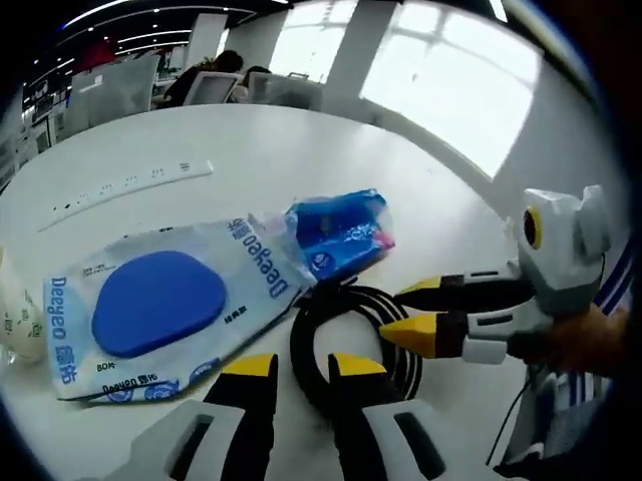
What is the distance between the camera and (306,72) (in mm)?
2473

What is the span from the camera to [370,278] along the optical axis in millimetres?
206

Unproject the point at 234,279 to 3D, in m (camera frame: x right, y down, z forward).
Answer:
(-0.061, 0.020, 0.156)

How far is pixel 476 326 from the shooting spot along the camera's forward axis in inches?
3.78

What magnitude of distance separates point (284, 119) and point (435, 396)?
2.269 feet

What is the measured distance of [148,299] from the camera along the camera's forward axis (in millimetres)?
116

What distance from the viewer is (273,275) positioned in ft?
0.54

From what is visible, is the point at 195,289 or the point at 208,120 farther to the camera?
the point at 208,120

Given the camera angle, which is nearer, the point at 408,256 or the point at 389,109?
the point at 408,256

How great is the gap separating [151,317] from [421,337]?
18.0cm

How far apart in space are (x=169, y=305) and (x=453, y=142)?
2.24 metres

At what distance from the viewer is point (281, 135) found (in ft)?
1.38

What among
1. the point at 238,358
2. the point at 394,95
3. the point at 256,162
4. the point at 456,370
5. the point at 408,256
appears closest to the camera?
the point at 238,358

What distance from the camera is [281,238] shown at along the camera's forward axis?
0.18 meters

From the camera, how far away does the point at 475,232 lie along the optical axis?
1.356ft

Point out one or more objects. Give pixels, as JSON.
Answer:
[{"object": "cable", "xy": [346, 336]}]

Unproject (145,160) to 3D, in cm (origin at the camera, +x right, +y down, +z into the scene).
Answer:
(-27.8, -15.5, 24.7)

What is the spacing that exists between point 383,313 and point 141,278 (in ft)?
0.66
